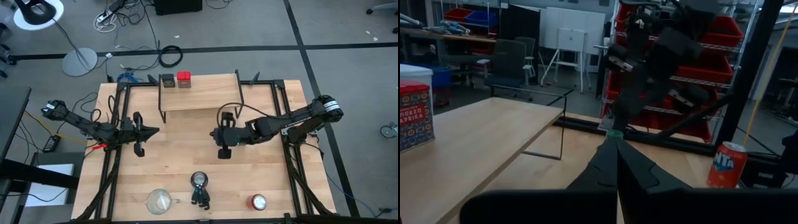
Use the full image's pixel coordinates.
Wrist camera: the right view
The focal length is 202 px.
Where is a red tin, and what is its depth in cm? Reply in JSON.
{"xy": [412, 115], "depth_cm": 25.8}
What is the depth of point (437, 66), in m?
2.971
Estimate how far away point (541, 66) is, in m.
5.024
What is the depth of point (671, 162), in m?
0.651
